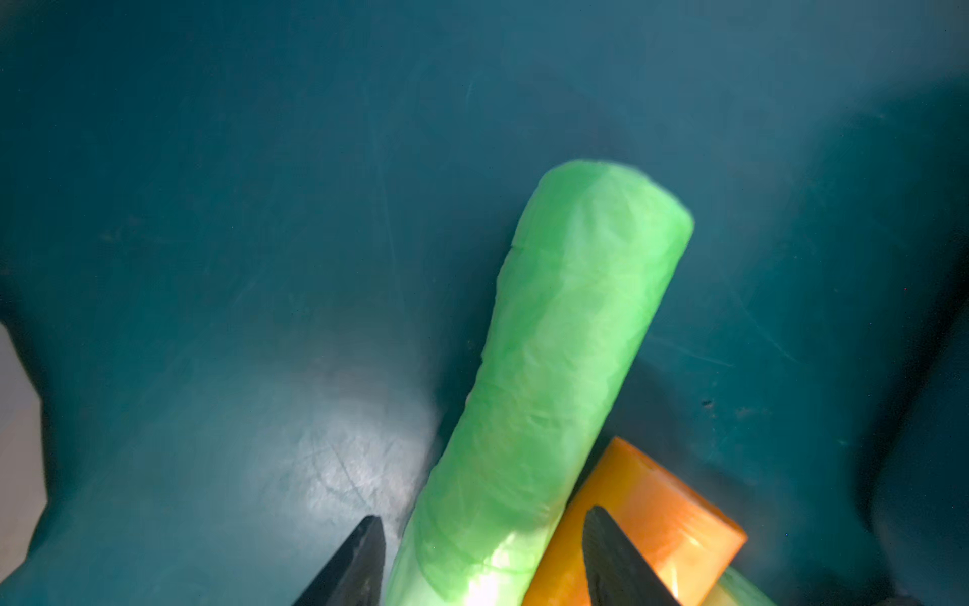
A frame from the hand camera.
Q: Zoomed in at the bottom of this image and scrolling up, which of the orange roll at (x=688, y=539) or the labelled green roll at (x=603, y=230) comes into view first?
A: the orange roll
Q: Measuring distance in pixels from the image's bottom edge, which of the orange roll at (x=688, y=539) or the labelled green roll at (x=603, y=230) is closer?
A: the orange roll
